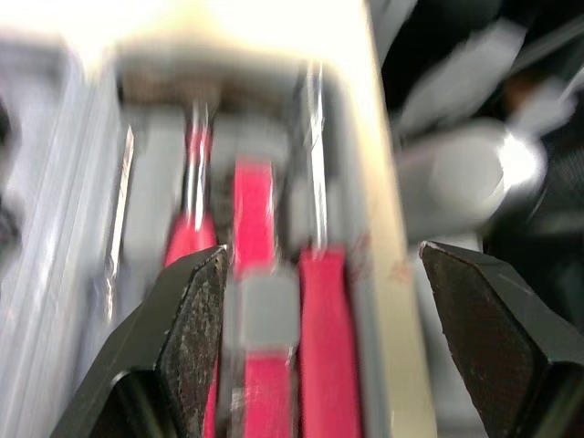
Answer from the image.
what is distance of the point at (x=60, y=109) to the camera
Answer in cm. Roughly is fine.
14cm.
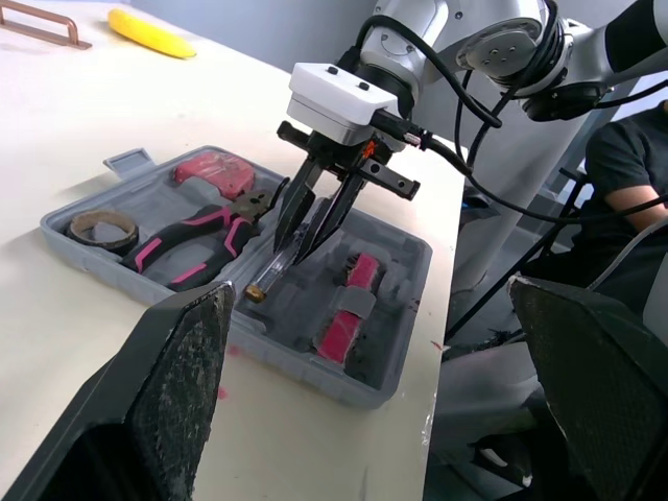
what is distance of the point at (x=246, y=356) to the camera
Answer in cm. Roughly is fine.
22cm.
